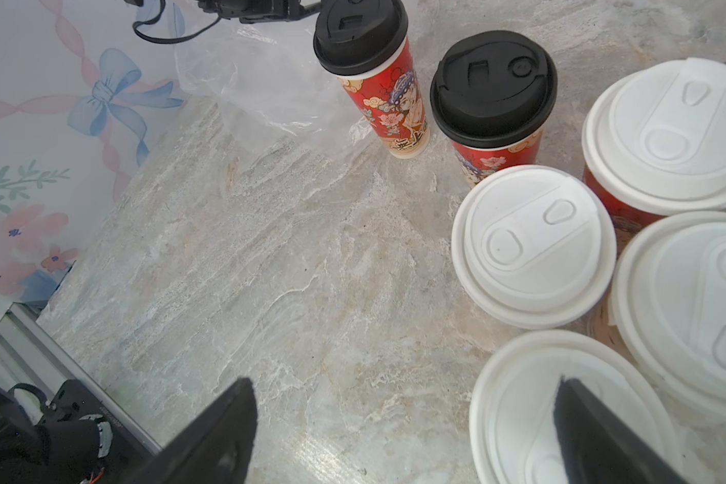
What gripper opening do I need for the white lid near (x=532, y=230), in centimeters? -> 8.8 centimeters
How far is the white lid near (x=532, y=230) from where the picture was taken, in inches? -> 7.4 inches
